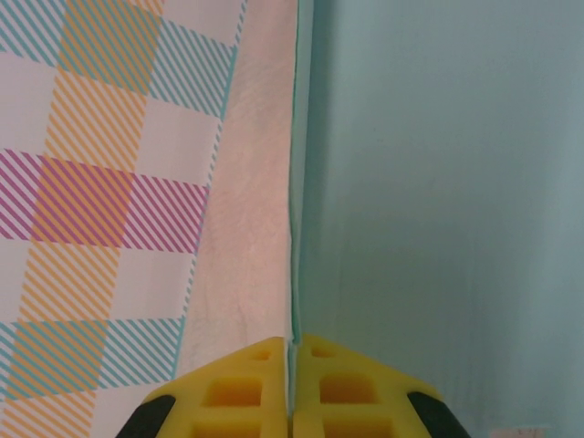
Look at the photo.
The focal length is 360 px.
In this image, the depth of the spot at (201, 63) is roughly 423 mm.
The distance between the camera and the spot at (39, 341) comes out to 383 mm.
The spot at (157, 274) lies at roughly 440 mm from the camera.
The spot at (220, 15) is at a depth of 426 mm.
